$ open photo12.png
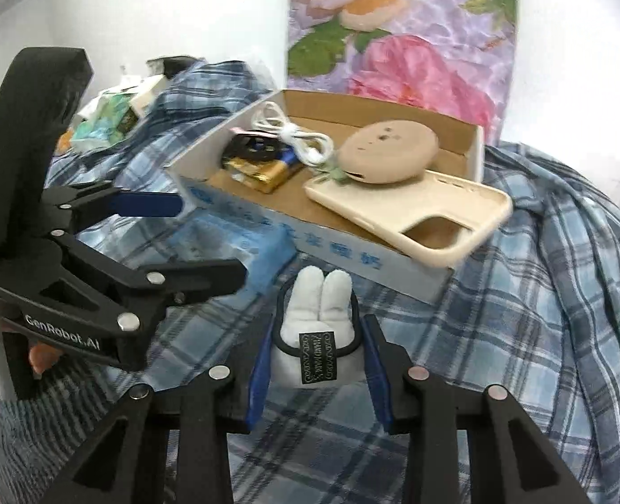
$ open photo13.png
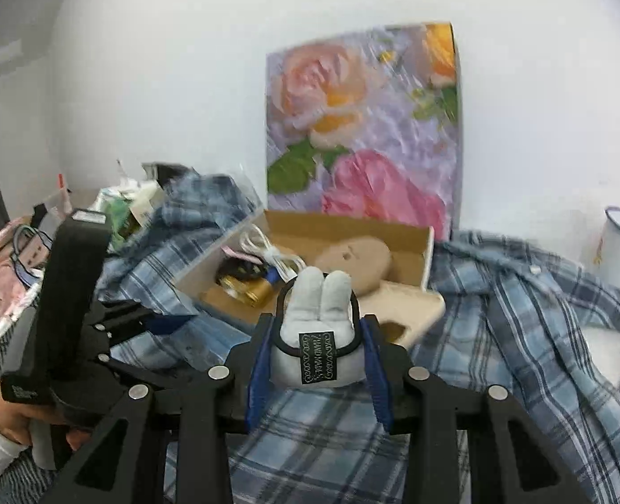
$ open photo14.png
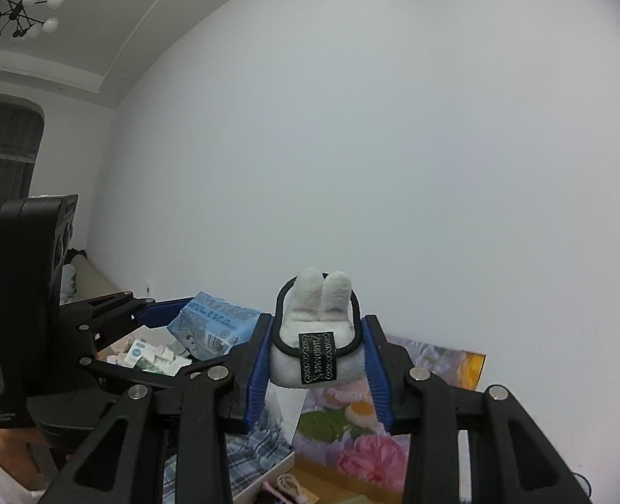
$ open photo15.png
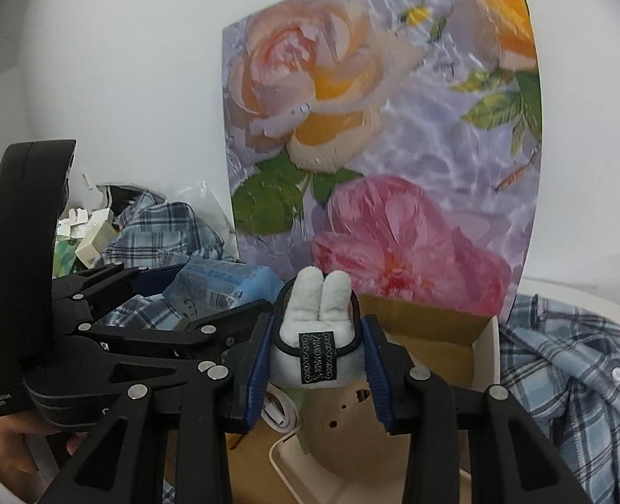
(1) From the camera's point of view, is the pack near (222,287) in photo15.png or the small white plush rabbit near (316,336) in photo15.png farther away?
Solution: The more distant is the pack.
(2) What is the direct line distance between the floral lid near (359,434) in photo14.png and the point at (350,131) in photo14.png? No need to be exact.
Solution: Around 0.59 m, point to point.
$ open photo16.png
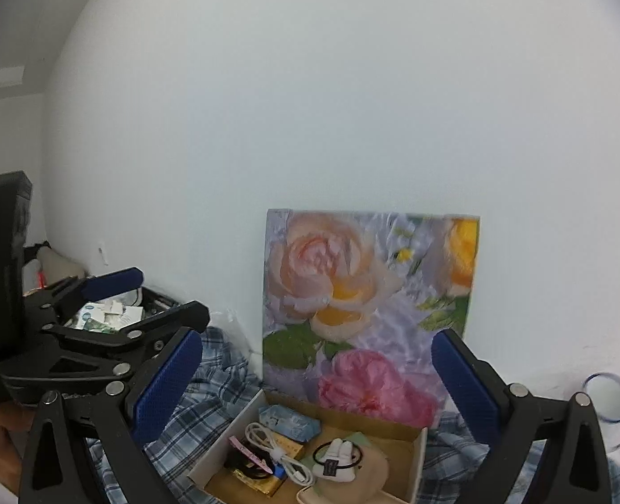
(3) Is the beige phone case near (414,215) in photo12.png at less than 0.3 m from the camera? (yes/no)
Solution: Yes.
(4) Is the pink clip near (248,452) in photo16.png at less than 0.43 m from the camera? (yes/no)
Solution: Yes.
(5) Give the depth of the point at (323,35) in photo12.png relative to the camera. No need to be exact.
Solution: About 0.27 m.
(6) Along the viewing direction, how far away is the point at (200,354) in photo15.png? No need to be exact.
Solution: Roughly 0.10 m.
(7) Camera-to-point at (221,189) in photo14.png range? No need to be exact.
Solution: Somewhere near 0.75 m.
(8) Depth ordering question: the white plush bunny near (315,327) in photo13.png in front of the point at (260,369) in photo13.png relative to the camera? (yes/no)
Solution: No.
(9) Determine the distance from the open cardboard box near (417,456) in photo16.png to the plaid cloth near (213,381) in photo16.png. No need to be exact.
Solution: Around 0.32 m.
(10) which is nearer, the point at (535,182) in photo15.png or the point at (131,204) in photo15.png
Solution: The nearer one is the point at (535,182) in photo15.png.
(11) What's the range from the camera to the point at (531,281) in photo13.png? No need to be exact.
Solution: Its depth is about 0.18 m.
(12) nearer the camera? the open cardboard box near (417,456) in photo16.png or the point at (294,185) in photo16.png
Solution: It looks like the open cardboard box near (417,456) in photo16.png is nearer.
